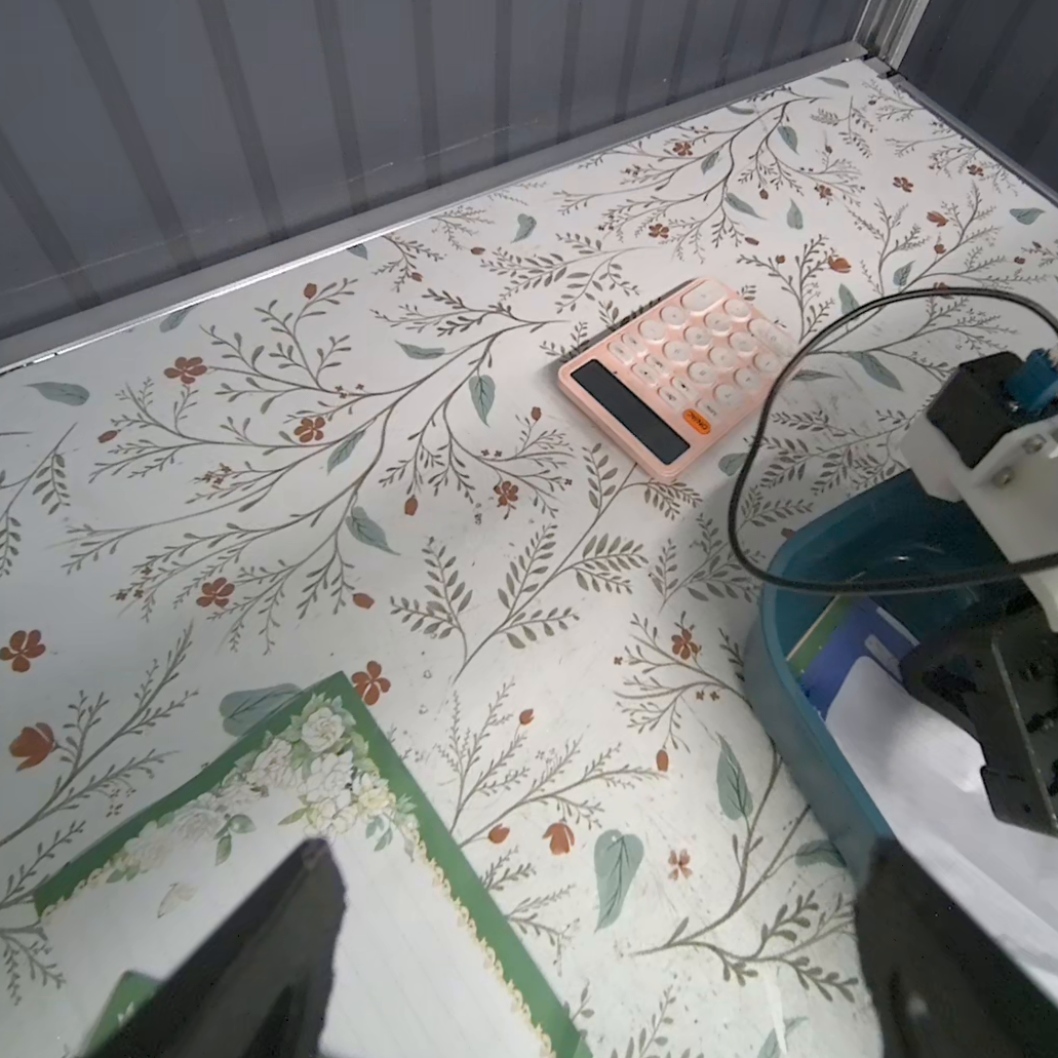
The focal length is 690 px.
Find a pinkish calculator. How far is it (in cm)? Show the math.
Location: (668, 382)
Endpoints: (633, 314), (732, 428)
Size in the image = √((732 - 633)² + (428 - 314)²) = 151 px
Physical size ≈ 8.8 cm
Distance = focal length · physical size / size in the image = 690 · 8.8 / 151 = 40.2 cm
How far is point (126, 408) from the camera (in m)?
0.347
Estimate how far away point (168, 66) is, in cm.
34.2
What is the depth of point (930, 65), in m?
0.661
